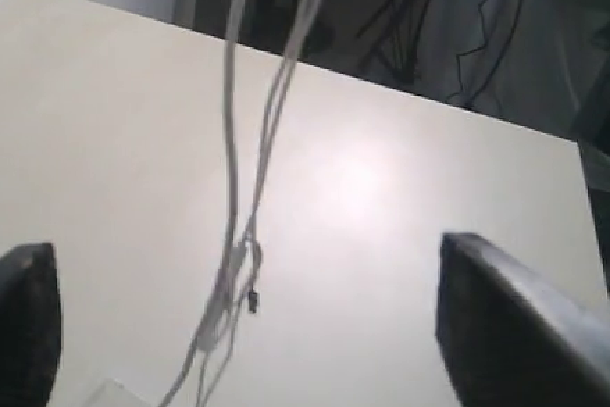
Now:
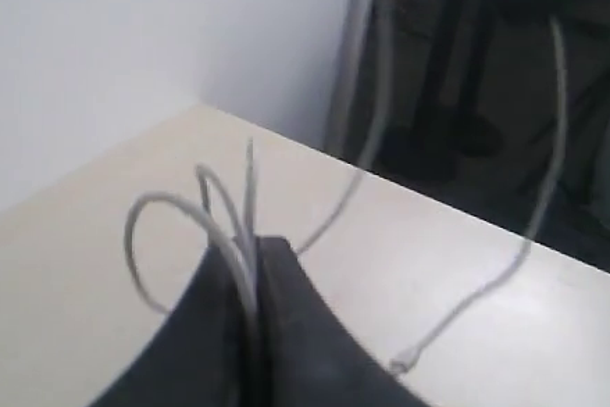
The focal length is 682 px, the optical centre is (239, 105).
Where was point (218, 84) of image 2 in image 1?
out of view
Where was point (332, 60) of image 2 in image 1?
out of view
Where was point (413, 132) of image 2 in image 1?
[251, 32]
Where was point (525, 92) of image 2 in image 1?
out of view
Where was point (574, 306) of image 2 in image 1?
[440, 141]
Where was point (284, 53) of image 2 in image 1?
out of view
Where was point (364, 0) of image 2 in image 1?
out of view
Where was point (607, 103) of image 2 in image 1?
out of view
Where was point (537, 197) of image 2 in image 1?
hidden
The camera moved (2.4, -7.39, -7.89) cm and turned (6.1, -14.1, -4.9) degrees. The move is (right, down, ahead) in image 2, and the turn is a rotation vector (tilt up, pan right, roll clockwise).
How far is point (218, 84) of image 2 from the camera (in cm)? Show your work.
Match in image 1: out of view, so can't triangulate
Estimated depth ≈ 106.9 cm
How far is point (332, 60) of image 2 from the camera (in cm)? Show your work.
Match in image 1: out of view, so can't triangulate
Estimated depth ≈ 143.6 cm
